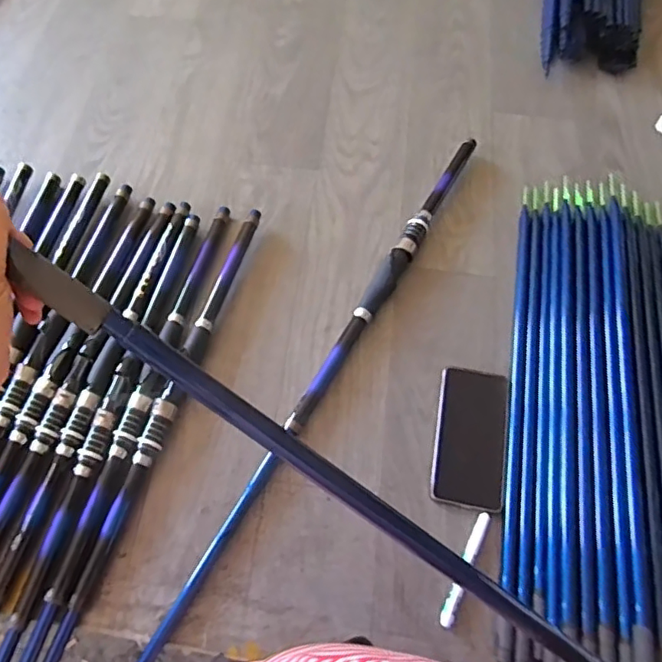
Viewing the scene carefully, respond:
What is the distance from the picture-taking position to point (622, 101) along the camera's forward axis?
95.2 cm

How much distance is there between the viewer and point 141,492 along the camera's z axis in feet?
1.94

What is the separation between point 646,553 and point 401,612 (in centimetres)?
24.5

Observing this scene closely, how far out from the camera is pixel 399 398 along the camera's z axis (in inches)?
26.82

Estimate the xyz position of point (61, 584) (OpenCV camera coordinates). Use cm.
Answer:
(-26.7, 25.1, 53.1)

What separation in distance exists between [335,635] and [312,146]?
0.65m

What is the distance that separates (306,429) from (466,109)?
1.864ft

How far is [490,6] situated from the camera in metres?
1.04

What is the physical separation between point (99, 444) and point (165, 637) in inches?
8.22

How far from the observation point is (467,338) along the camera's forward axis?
0.73 metres

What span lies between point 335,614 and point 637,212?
652 mm

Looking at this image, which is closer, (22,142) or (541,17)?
(22,142)

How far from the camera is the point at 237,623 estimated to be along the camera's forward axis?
1.786 feet

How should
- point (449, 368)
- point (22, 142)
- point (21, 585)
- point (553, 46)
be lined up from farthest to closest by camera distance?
point (553, 46), point (22, 142), point (449, 368), point (21, 585)

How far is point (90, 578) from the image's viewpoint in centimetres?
54.5

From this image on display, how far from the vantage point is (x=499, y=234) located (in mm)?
810

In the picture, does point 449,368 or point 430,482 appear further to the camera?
point 449,368

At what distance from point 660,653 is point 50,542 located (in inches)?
22.98

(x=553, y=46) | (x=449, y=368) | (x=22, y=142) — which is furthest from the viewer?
(x=553, y=46)

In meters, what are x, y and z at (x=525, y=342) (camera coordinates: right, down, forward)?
(0.229, 0.017, 0.722)

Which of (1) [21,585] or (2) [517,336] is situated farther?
(2) [517,336]

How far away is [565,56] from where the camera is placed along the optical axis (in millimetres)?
978

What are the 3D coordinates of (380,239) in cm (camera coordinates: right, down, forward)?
(6.2, -12.0, 79.3)
